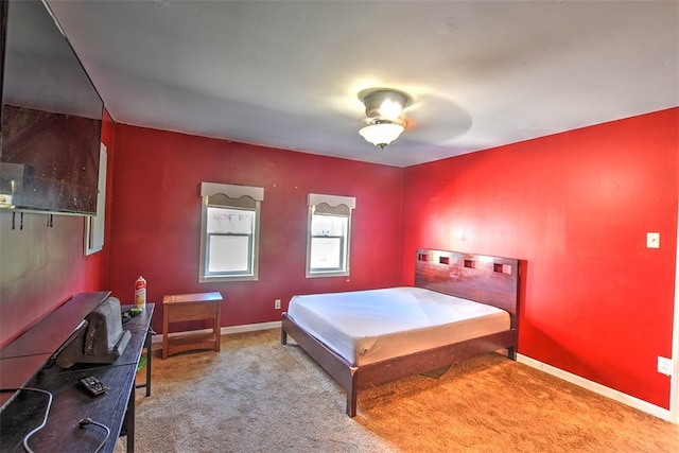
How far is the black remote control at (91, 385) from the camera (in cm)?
130.0
